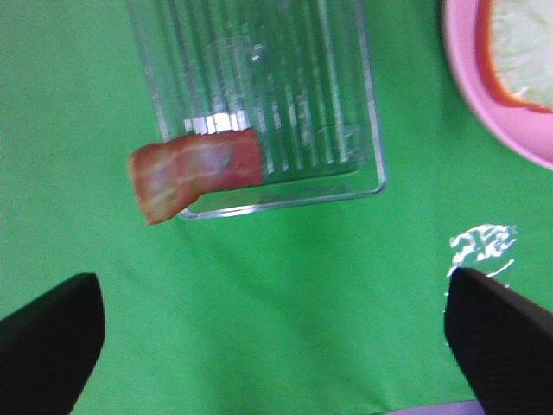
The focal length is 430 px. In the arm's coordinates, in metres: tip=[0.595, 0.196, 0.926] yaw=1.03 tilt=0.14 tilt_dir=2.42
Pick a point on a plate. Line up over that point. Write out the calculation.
Plate: at (524, 130)
Where the gripper would land: (263, 173)
Gap right in the image ≈ 0.174 m
Gap up in the image ≈ 0.035 m
Image right, in the arm's axes = (cos(yaw), sin(yaw)) = (cos(1.03), sin(1.03)) = (0.515, 0.857)
Image up, in the arm's axes = (-sin(yaw), cos(yaw)) = (-0.857, 0.515)
Move = gap right × image right + gap up × image up = 0.174 × (0.515, 0.857) + 0.035 × (-0.857, 0.515) = (0.060, 0.167) m
Target = tip + move = (0.595, 0.196) + (0.060, 0.167) = (0.655, 0.363) m
Distance to move = √(0.060² + 0.167²) = 0.177 m
Lined up before the move (within 0.02 m)? 0.177 ≥ 0.02, so no
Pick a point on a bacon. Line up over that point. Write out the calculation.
Bacon: at (174, 172)
Where the gripper would land: (263, 173)
Gap right in the image ≈ -0.058 m
Gap up in the image ≈ 0.006 m
Image right, in the arm's axes = (cos(yaw), sin(yaw)) = (cos(1.03), sin(1.03)) = (0.515, 0.857)
Image up, in the arm's axes = (-sin(yaw), cos(yaw)) = (-0.857, 0.515)
Move = gap right × image right + gap up × image up = -0.058 × (0.515, 0.857) + 0.006 × (-0.857, 0.515) = (-0.035, -0.047) m
Target = tip + move = (0.595, 0.196) + (-0.035, -0.047) = (0.560, 0.149) m
Distance to move = √((-0.035)² + (-0.047)²) = 0.059 m
Lined up before the move (within 0.02 m)? 0.059 ≥ 0.02, so no
